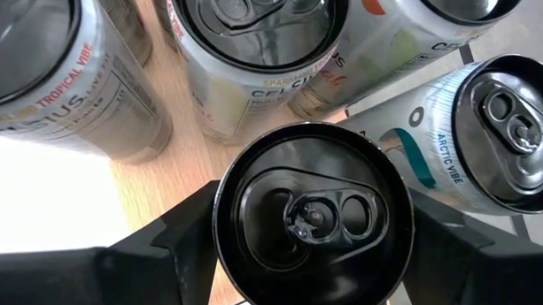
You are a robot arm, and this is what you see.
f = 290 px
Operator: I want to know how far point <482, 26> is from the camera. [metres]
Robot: It's about 0.098 m away.
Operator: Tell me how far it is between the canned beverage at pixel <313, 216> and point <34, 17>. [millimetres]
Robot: Approximately 88 mm.
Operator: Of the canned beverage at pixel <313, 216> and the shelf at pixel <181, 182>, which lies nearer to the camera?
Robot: Pretty sure it's the canned beverage.
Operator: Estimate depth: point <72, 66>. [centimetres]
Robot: 7.4 cm.
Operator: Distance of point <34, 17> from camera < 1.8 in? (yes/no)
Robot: No.
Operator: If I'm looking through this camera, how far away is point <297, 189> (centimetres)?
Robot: Roughly 8.5 cm from the viewpoint.
